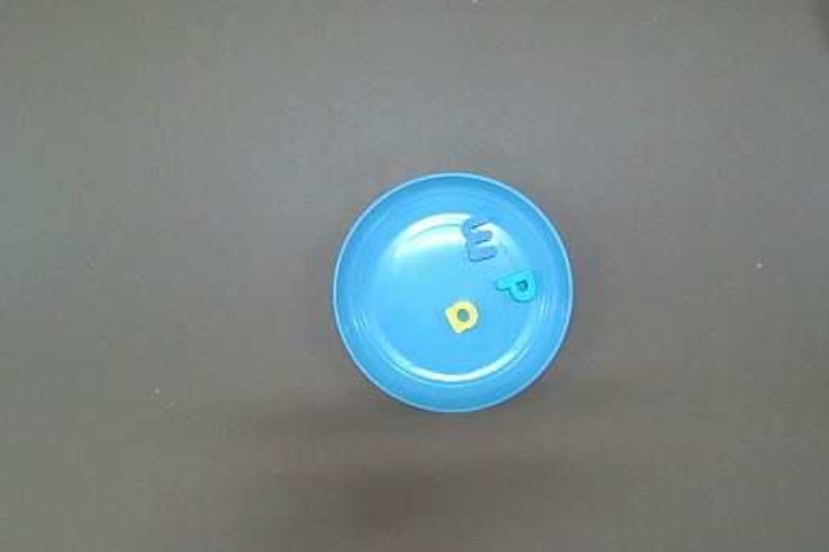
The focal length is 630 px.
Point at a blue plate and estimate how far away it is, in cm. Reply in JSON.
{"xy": [403, 295], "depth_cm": 53.2}
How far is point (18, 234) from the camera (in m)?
0.54
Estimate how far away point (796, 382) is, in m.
0.55
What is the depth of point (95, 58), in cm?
51.6
